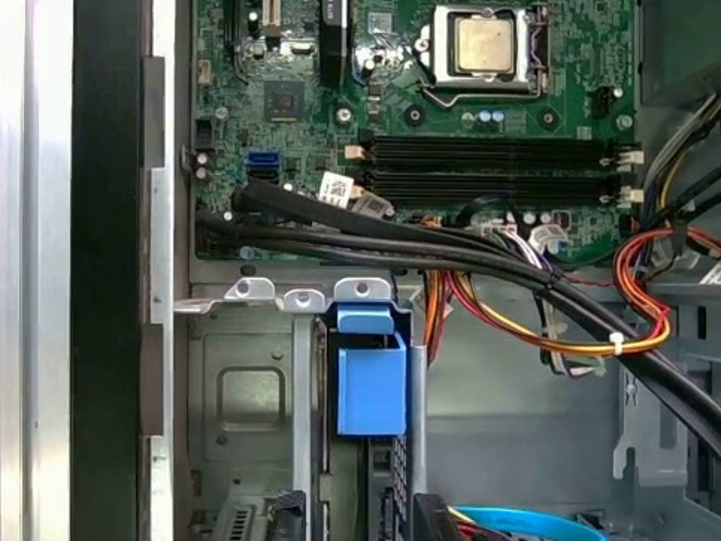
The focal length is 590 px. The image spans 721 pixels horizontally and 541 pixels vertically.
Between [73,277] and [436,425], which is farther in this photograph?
[436,425]

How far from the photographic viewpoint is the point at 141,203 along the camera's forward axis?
0.524 feet

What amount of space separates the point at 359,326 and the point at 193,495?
0.201 m

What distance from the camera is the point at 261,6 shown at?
0.313 meters

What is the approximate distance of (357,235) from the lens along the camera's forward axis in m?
0.252

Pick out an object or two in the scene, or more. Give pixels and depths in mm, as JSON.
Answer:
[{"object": "cage", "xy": [241, 393], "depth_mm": 325}, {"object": "disk", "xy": [369, 384], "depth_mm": 178}]

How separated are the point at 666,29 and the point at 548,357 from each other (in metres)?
0.192

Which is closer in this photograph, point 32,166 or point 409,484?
point 409,484

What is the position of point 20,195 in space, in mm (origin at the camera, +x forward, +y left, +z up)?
(320, 191, 42)

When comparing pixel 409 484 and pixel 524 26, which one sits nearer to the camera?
pixel 409 484

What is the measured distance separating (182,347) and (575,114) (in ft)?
0.821

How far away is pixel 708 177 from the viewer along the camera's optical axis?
324 mm

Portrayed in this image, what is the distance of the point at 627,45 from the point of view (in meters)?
0.340

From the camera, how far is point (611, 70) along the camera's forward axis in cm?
33.9

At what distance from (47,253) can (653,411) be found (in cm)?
32.8

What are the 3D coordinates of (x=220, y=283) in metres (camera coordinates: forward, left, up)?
(0.321, 0.077, -0.007)

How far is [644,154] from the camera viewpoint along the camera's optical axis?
0.348 metres

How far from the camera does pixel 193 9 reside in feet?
1.034
